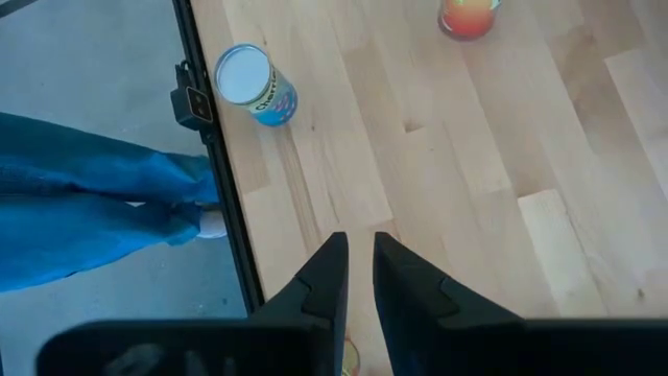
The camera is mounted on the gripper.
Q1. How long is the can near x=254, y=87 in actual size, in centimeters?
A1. 11.3 cm

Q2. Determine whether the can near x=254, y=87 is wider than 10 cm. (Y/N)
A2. N

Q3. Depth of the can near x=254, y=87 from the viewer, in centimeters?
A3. 36.3 cm

